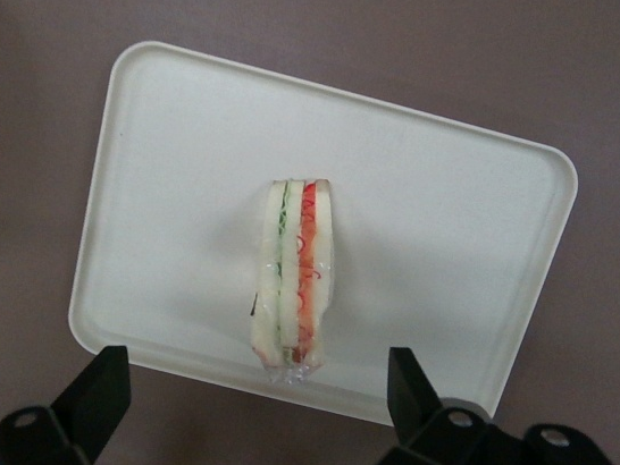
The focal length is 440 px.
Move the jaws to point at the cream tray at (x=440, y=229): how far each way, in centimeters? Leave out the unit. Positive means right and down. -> [+13.3, -0.4]
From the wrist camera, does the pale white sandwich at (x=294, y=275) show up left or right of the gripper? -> right
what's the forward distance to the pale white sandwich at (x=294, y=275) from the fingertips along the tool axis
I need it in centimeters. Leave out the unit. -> 14.7
